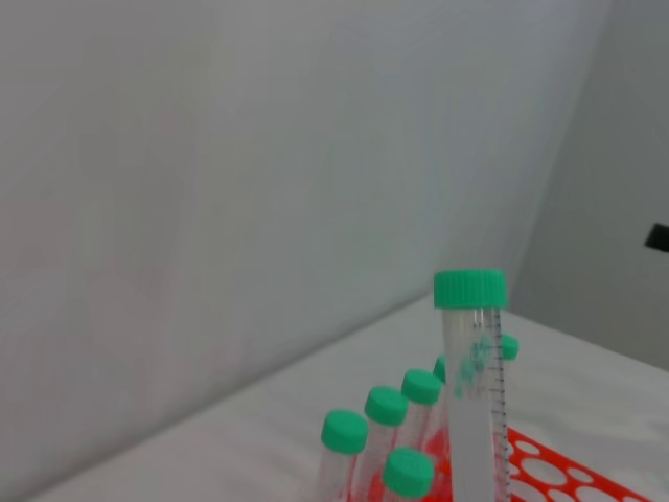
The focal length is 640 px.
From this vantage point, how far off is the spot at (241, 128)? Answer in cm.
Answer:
Approximately 43.7 centimetres.
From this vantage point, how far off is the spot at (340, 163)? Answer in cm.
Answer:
Approximately 54.7 centimetres.
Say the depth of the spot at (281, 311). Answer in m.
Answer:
Approximately 0.556 metres.
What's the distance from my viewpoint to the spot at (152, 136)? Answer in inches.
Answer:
Approximately 15.0 inches.
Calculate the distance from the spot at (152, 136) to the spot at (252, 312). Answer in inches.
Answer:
Approximately 7.4 inches.
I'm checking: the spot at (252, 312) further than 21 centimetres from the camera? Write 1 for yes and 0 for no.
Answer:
1
